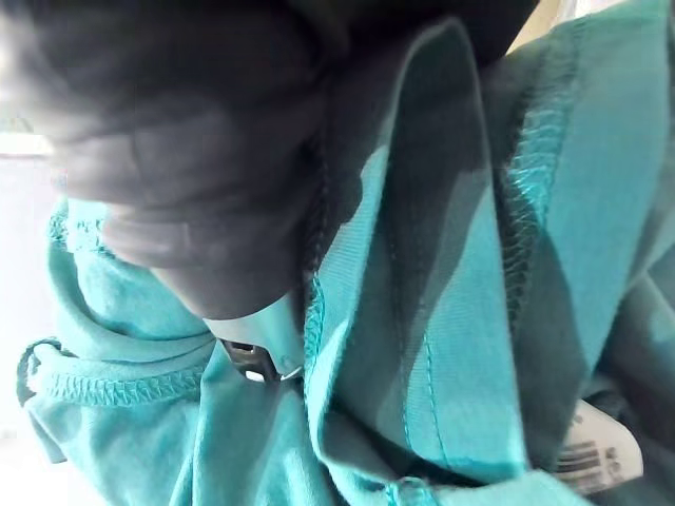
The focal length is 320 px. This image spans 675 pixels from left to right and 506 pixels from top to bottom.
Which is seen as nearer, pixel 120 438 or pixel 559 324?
pixel 559 324

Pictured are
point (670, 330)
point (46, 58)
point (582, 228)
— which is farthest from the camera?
point (670, 330)

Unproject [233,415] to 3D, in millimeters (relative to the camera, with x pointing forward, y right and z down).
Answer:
(91, -27, 43)

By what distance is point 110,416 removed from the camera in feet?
0.329

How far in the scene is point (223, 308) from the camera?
7.0 cm

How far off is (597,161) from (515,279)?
25mm

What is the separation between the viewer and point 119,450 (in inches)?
3.92

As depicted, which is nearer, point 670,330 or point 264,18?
point 264,18

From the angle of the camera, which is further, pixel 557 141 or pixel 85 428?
pixel 85 428

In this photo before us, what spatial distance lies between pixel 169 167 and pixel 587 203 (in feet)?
0.234

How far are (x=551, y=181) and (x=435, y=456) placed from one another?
2.32 inches

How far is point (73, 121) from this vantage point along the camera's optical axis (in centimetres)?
4.3

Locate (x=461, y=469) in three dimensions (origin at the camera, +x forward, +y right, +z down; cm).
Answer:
(6.4, 2.7, 4.2)

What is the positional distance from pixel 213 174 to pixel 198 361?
0.072 meters

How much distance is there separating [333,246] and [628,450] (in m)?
0.084

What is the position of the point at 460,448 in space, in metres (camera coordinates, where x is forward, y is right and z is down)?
(0.064, 0.026, 0.037)

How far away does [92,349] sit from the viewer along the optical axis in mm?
100

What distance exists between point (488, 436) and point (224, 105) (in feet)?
0.241

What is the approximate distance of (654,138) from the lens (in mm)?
52

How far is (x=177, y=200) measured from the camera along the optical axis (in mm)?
53

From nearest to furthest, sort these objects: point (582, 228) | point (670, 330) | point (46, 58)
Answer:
1. point (46, 58)
2. point (582, 228)
3. point (670, 330)

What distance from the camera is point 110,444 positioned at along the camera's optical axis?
0.327 feet

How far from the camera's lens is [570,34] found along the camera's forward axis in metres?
0.057
